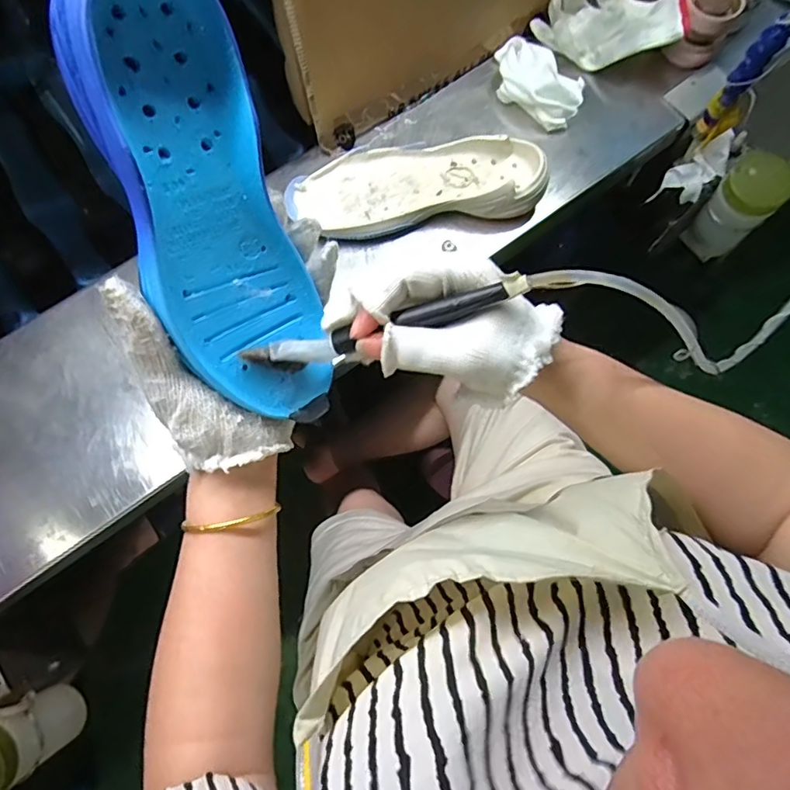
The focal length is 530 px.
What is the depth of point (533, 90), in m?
0.612
